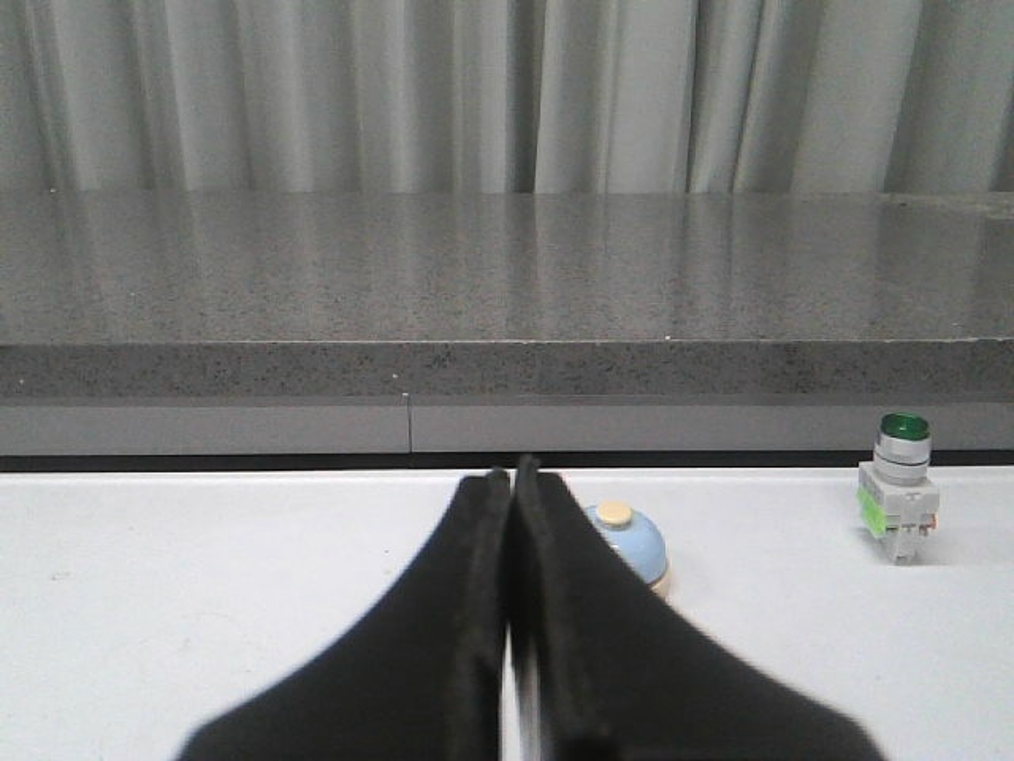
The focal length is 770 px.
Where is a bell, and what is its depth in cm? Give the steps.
Position in the image: (631, 543)
Edge pixels: (601, 501), (666, 570)
Span in the image = sqrt((666 - 601)^2 + (570 - 501)^2) = 95 px
Real span ≈ 4.9 cm
Depth = focal length * real span / span in the image = 770 * 4.9 / 95 = 39.7 cm
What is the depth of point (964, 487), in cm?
51.8
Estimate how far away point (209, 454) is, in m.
0.55
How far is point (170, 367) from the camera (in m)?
0.52
